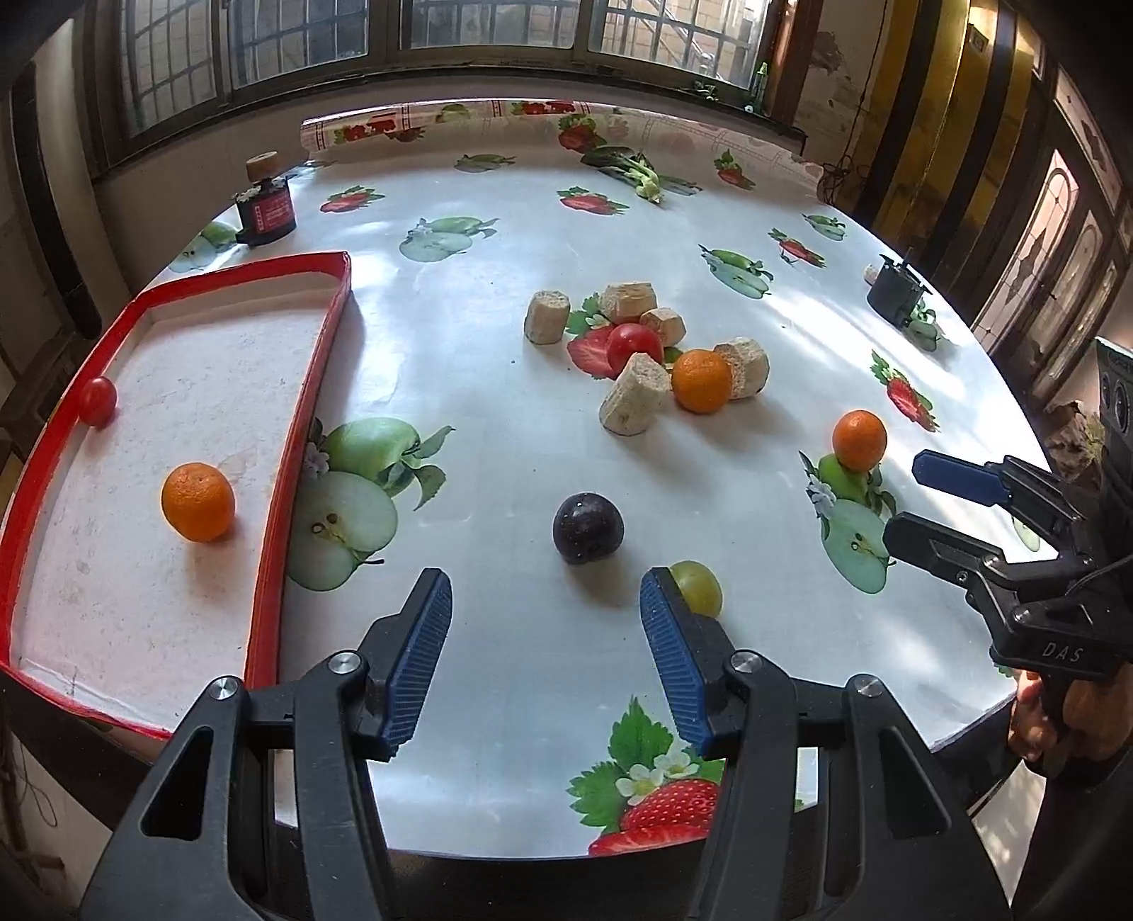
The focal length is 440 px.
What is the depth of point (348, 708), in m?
0.065
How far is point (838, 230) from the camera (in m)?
0.501
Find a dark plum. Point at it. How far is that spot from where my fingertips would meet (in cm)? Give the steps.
Where the fingertips would meet: at (543, 578), depth ≈ 13.1 cm
Dark plum: at (588, 528), depth ≈ 16.3 cm
Forward = object depth - fingertip depth = 16.3 - 13.1 = 3.2 cm
Right of the fingertips ≈ 1.7 cm
Down from the fingertips ≈ -1.1 cm
Total distance = sqrt(forward^2 + right^2 + down^2) = sqrt(3.2^2 + 1.7^2 + (-1.1)^2) = 3.8 cm
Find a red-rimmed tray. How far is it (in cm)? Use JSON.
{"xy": [307, 394], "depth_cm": 18.2}
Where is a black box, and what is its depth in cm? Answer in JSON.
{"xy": [896, 292], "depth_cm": 33.5}
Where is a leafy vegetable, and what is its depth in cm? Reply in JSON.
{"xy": [631, 167], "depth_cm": 46.9}
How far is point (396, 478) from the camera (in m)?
0.190
